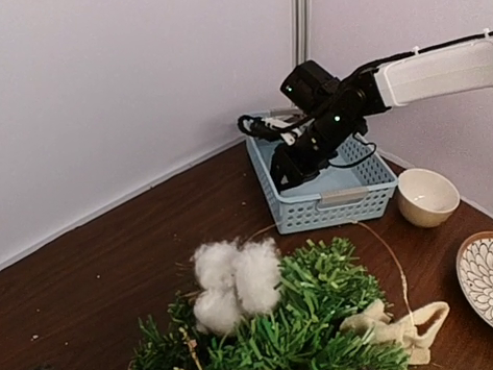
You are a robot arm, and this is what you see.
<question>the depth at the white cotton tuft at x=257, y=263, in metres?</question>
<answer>0.20 metres or so.</answer>
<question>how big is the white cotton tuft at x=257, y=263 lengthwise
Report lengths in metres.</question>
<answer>Around 0.04 metres, longest side.</answer>
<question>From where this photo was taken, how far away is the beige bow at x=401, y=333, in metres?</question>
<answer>About 0.17 metres.</answer>
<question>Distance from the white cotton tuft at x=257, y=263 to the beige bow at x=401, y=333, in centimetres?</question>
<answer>9 centimetres or so.</answer>
